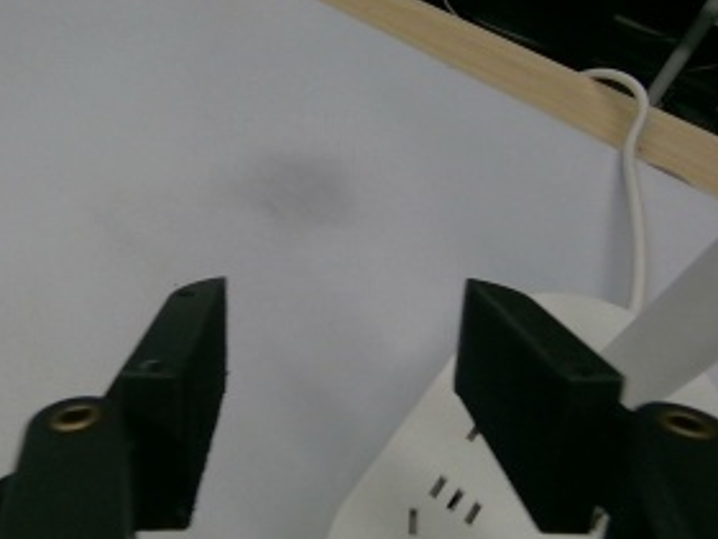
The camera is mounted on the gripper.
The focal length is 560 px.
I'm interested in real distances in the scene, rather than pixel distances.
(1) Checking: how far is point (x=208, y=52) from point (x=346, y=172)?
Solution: 13.8 centimetres
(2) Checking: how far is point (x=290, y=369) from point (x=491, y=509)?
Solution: 9.3 centimetres
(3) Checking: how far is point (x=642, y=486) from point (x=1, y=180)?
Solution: 30.5 centimetres
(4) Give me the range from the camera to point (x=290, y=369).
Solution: 22.9 centimetres
